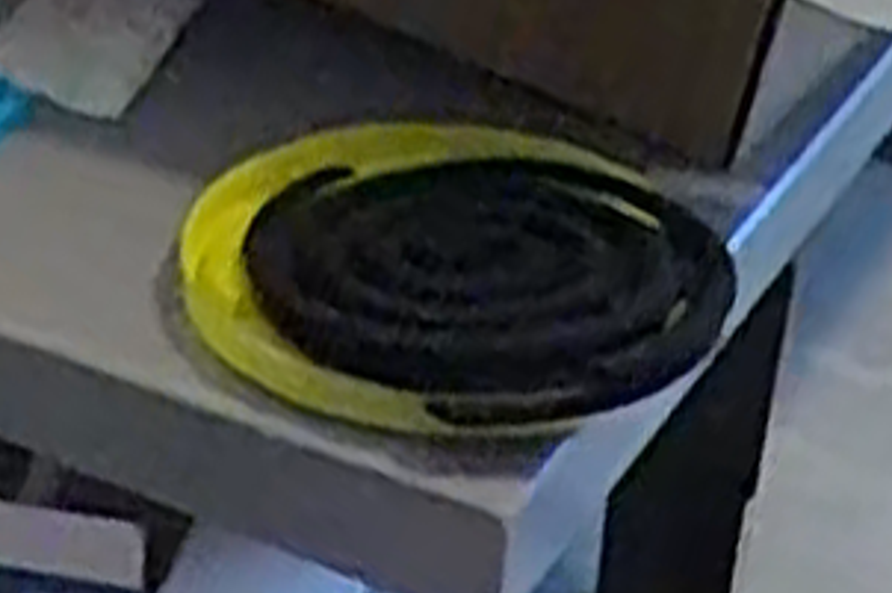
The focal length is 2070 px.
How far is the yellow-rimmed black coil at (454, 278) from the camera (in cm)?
54.4
